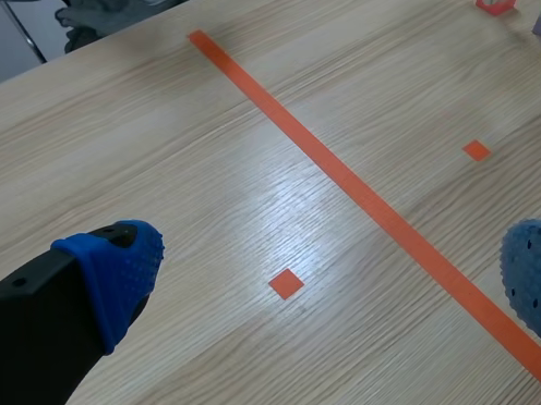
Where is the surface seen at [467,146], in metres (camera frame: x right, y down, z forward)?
(0.179, -0.051, 0.379)

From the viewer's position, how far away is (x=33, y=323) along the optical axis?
0.07 meters

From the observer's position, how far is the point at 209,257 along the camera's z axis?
0.35m

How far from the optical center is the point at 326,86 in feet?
1.44

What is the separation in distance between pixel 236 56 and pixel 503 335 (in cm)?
37.6

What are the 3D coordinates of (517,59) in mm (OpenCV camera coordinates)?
(256, -150, 433)

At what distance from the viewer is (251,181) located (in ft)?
1.26

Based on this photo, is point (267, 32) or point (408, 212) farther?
point (267, 32)

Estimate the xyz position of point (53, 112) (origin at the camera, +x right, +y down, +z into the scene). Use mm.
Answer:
(-222, -92, 456)

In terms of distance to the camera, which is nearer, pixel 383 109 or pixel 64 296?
pixel 64 296

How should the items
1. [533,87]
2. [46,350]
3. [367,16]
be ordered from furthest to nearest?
1. [367,16]
2. [533,87]
3. [46,350]

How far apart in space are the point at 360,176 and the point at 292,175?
6.0 cm

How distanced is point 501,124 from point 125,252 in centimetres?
39.3

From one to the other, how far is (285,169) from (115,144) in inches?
6.65

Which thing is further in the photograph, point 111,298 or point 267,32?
point 267,32

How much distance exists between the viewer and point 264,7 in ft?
1.70

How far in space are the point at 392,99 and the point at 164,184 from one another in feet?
0.76

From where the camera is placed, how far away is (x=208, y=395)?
0.29 metres

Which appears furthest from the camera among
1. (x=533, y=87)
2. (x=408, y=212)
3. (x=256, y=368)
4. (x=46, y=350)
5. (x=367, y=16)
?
(x=367, y=16)

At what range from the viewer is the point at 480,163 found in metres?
0.37

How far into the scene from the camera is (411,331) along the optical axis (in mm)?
297

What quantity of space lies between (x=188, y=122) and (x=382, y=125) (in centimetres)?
18.8

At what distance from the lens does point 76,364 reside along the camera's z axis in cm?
8.4
